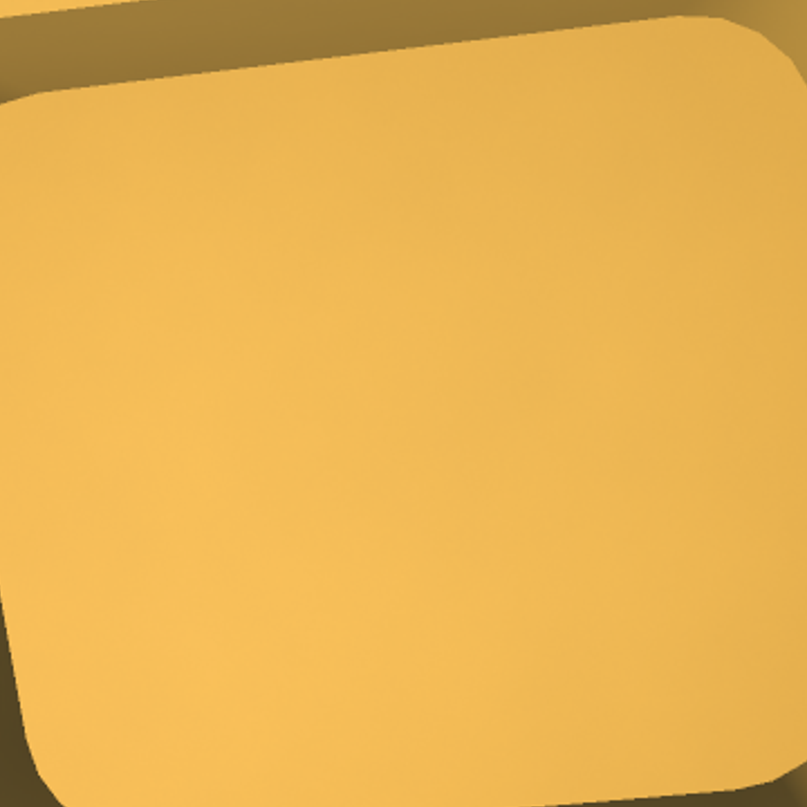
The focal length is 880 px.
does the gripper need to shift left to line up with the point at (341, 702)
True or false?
True.

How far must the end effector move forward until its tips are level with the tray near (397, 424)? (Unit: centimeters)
5.2

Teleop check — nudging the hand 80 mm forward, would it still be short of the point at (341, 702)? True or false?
False.

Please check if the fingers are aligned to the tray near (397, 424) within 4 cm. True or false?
True.

